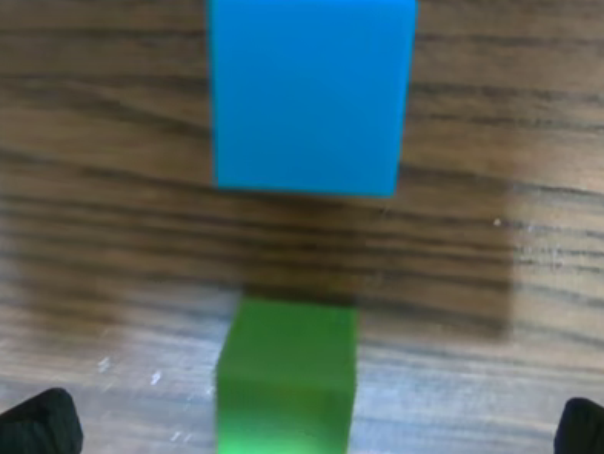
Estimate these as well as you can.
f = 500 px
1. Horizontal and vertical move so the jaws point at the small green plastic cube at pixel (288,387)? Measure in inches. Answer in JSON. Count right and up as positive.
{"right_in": -0.2, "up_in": 0.4}
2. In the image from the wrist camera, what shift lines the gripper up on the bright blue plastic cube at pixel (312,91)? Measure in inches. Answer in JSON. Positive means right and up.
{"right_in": 0.0, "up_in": 2.4}
